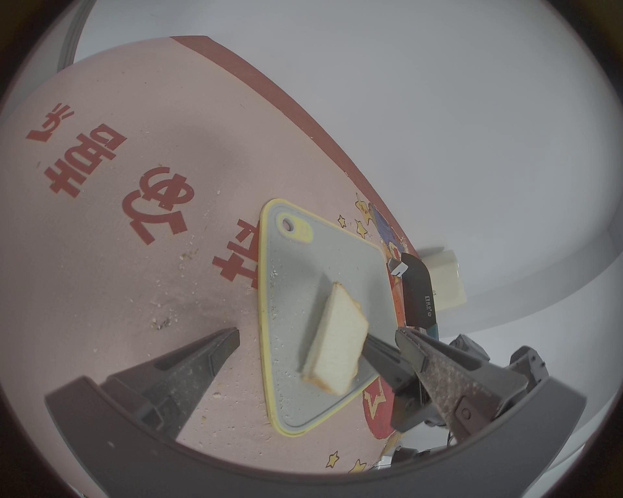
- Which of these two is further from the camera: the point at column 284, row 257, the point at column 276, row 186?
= point at column 276, row 186
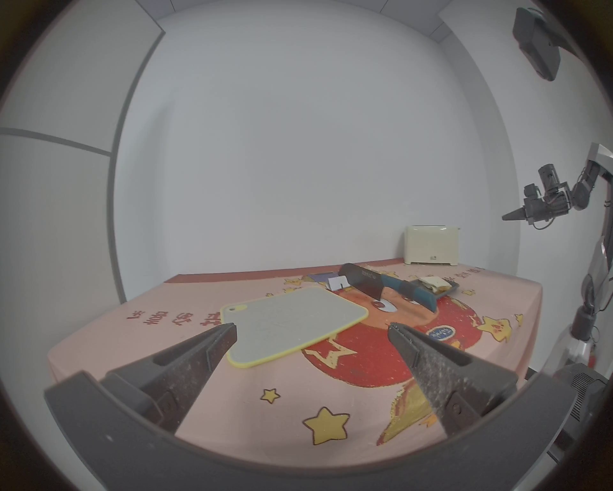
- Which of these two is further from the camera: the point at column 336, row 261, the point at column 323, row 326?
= point at column 336, row 261
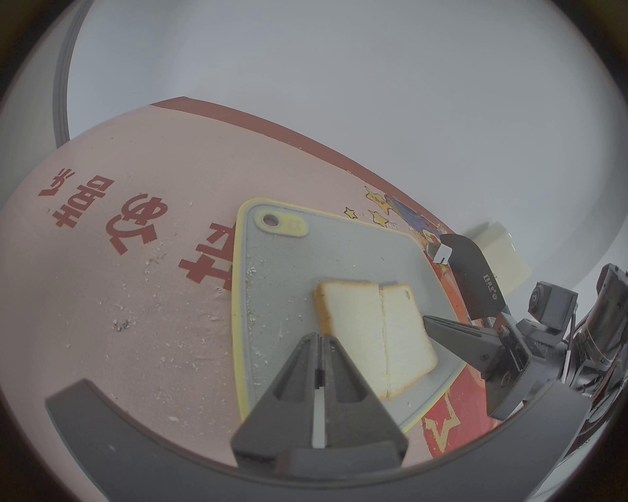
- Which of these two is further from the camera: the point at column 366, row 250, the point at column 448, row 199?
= point at column 448, row 199
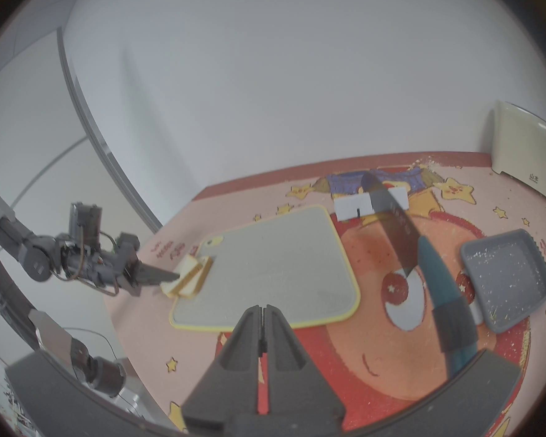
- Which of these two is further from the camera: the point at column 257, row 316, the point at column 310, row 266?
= point at column 310, row 266
